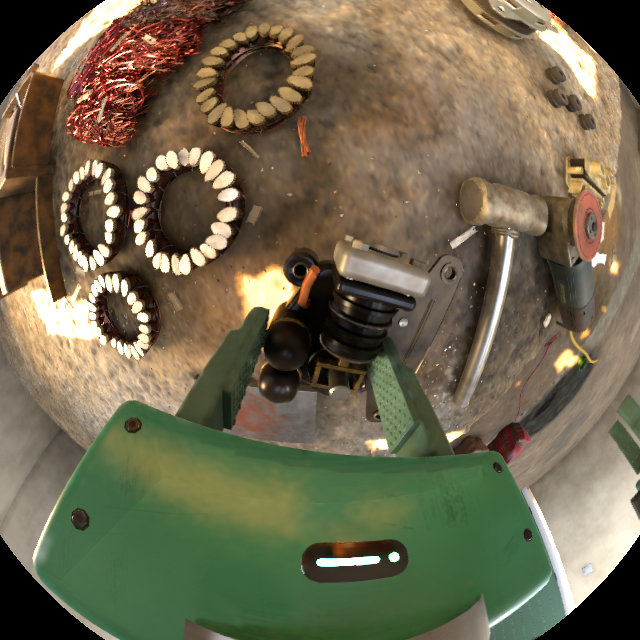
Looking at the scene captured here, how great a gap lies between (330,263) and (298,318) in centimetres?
3.7

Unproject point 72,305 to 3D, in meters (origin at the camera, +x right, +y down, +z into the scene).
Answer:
(-0.416, -0.024, 0.230)

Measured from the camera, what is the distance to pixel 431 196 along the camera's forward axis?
181mm

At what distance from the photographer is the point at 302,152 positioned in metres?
0.163

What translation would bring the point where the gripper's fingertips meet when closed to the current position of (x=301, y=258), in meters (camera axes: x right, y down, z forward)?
(-0.011, -0.042, -0.019)

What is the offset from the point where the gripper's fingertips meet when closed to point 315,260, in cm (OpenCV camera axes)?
(-0.3, -4.1, -1.7)

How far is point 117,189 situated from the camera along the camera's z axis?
0.499ft

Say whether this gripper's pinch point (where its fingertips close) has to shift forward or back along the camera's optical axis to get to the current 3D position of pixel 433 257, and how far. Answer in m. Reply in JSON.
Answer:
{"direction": "forward", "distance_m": 0.063}

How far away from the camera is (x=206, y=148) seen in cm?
16.2

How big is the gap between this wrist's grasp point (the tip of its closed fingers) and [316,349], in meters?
0.012

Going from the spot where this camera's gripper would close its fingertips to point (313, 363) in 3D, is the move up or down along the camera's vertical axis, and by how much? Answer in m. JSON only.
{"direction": "down", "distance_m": 0.021}

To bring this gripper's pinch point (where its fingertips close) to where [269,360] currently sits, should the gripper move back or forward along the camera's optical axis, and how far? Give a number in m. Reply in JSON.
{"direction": "back", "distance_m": 0.026}

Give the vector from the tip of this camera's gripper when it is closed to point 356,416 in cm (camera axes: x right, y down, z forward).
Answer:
(5.0, 12.7, 15.7)

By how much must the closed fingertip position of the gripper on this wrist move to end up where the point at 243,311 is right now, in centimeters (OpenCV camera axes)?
(-8.0, -1.6, 8.7)

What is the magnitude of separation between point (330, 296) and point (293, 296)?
2.3 centimetres

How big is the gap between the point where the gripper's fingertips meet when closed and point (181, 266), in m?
0.142

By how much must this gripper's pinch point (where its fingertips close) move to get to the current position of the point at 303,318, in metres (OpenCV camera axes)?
(-0.010, -0.008, -0.010)

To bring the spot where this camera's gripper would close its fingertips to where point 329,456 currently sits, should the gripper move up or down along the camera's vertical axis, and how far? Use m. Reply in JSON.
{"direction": "down", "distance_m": 0.022}

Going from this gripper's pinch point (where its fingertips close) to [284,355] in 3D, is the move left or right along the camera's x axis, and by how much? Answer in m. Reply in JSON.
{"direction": "left", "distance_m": 0.019}

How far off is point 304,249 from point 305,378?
89 millimetres
